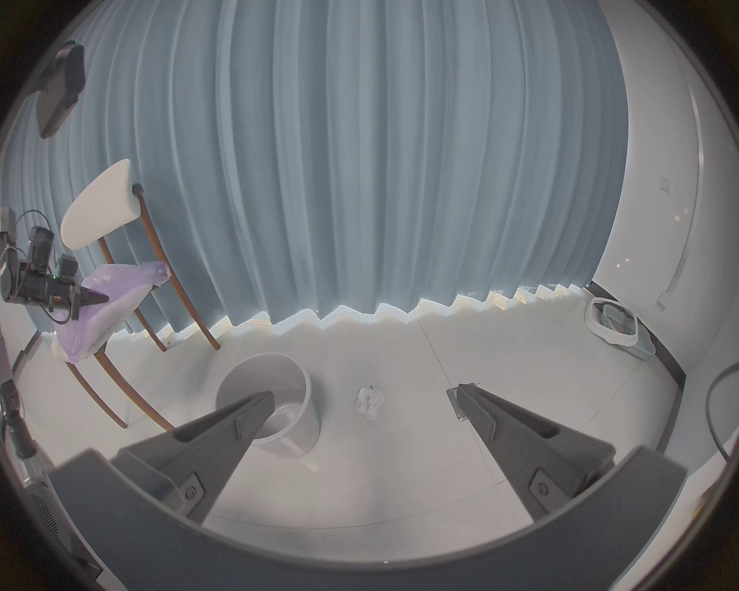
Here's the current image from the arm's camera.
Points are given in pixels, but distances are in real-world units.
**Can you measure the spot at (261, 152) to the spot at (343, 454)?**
Around 92.0cm.

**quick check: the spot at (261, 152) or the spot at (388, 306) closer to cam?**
The spot at (261, 152).

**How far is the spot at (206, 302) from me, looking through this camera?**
Around 75.6cm.

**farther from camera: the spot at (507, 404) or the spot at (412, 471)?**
The spot at (412, 471).

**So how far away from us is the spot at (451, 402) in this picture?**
Around 56.0cm.

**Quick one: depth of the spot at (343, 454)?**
Around 45.0cm.

